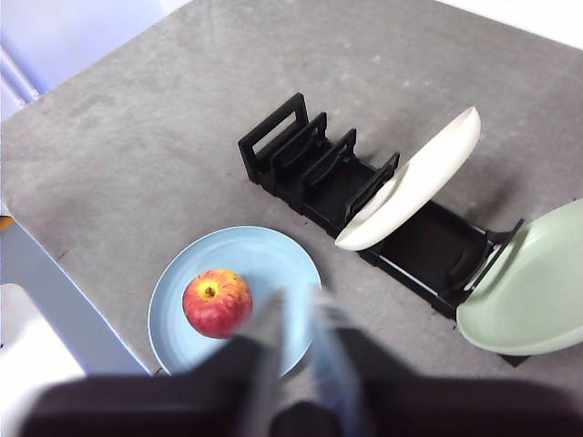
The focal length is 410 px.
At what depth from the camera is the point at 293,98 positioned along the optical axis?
0.56 metres

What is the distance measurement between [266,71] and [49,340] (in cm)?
52.2

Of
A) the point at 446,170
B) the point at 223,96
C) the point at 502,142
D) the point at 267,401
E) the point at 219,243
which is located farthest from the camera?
the point at 223,96

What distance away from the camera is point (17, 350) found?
0.53 m

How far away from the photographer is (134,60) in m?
0.77

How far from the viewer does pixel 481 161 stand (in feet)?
1.87

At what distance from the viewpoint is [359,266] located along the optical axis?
50.2cm

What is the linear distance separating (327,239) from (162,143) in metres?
0.31

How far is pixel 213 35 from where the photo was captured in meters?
0.79

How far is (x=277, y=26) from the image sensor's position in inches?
30.91

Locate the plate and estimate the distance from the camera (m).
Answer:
(265, 256), 0.514 m

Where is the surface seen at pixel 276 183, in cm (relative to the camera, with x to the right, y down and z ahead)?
(-3.0, -4.5, 55.0)

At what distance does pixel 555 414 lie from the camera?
0.05 metres

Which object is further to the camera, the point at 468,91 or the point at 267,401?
the point at 468,91

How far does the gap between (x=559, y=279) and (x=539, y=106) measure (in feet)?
1.11

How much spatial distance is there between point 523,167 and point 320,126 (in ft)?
0.92

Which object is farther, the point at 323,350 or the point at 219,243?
the point at 219,243

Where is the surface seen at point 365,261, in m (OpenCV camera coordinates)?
(0.082, 0.055, 0.504)
